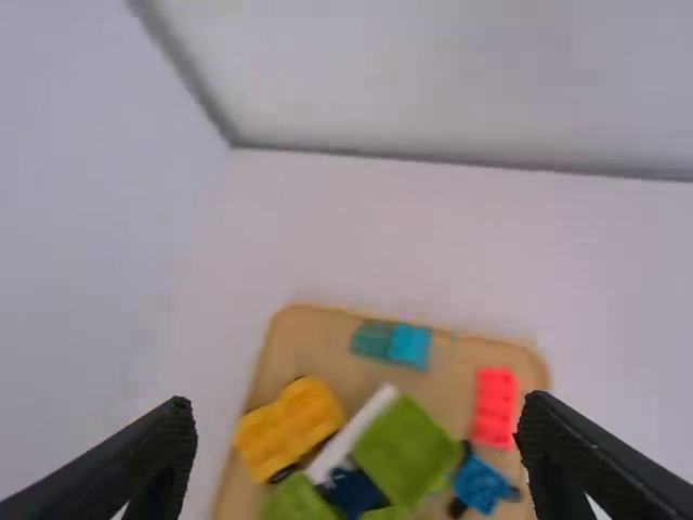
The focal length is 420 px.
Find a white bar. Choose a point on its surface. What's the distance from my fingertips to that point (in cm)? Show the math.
Where the fingertips would meet: at (358, 417), depth: about 9.5 cm
White bar: at (357, 434), depth: about 34.1 cm
Ahead = object depth - fingertip depth = 34.1 - 9.5 = 24.6 cm
Right of the fingertips: about 0.1 cm
Down from the fingertips: about 10.4 cm
Total distance = sqrt(ahead^2 + right^2 + down^2) = sqrt(24.6^2 + 0.1^2 + 10.4^2) = 26.7 cm
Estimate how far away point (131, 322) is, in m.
0.426
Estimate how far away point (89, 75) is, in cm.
35.3
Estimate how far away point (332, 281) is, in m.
0.451
